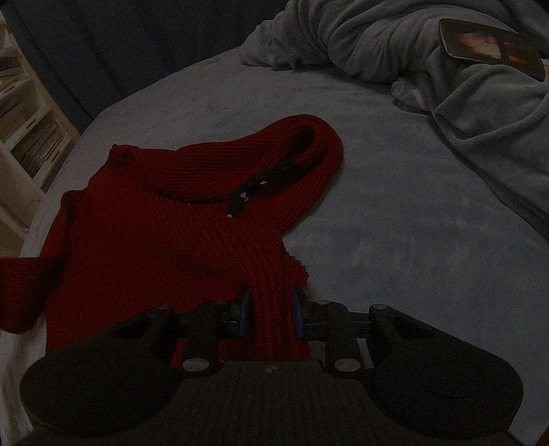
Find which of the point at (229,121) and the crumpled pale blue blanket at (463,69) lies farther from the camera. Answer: the point at (229,121)
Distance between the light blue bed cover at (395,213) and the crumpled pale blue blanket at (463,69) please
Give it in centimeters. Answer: 22 cm
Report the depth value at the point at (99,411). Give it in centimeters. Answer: 3 cm
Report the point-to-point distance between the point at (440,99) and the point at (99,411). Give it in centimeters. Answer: 43 cm
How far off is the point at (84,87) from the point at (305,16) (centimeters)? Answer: 113 cm
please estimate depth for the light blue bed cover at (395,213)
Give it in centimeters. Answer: 26 cm
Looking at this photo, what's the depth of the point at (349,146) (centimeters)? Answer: 34 cm
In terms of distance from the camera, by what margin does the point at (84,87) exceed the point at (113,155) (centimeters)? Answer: 42 cm
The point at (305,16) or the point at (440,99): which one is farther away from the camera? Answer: the point at (305,16)
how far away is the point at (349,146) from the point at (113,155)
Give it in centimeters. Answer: 46 cm
